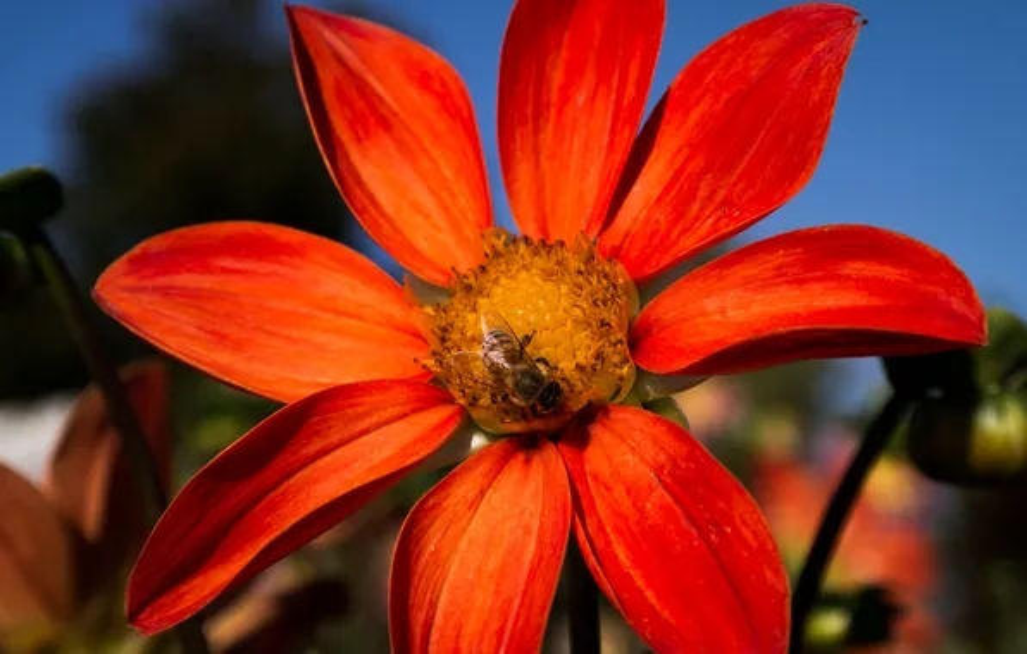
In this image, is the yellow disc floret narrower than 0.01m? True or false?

false

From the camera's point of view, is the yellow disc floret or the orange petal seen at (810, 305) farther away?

the yellow disc floret

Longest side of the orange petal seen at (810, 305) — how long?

0.038m

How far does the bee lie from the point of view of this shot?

0.242m

